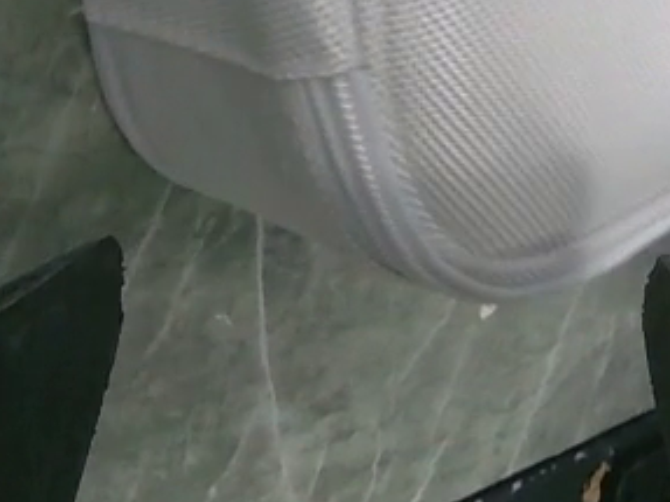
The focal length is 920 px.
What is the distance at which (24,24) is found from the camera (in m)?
0.19

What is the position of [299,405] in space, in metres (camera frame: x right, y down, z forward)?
(-0.009, 0.043, 0.267)

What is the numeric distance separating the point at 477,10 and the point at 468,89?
0.01m

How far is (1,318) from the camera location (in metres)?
0.11

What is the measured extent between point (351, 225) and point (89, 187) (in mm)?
85

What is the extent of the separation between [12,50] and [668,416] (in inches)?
5.60

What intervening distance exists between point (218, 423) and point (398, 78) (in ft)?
0.47

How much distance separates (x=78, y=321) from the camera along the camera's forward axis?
0.439 feet

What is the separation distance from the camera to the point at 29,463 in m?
0.12

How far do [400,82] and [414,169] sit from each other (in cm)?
1.4

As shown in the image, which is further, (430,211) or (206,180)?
(206,180)

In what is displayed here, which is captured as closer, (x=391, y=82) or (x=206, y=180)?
(x=391, y=82)

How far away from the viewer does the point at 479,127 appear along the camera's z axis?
0.469 feet

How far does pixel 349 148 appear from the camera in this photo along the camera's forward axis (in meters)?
0.13

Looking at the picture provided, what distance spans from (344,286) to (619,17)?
0.13 meters

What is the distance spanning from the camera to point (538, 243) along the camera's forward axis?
163 mm

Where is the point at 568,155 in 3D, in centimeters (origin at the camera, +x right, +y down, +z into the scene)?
(4.2, -1.7, 15.9)

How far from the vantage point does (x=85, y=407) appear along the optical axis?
5.43 inches

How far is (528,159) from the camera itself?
0.503 feet

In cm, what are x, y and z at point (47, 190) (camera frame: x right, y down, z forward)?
(-6.1, -1.4, 20.2)
